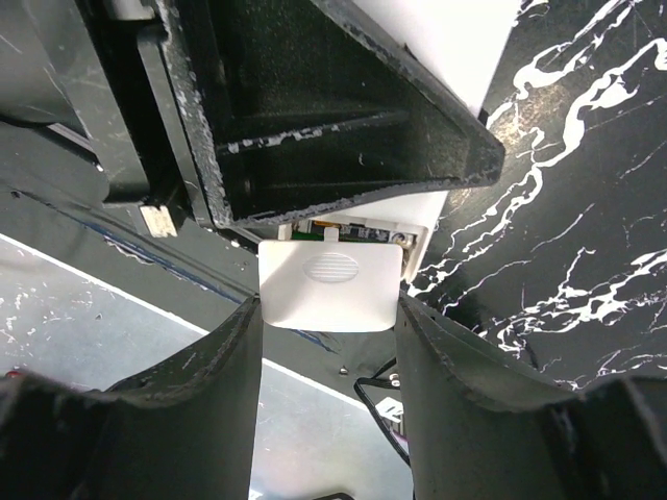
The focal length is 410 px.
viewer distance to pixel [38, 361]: 48 cm
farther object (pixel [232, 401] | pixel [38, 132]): Pixel [38, 132]
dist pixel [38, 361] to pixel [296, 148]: 53 cm
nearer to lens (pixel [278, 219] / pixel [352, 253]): Pixel [278, 219]
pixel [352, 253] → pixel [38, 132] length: 28 cm
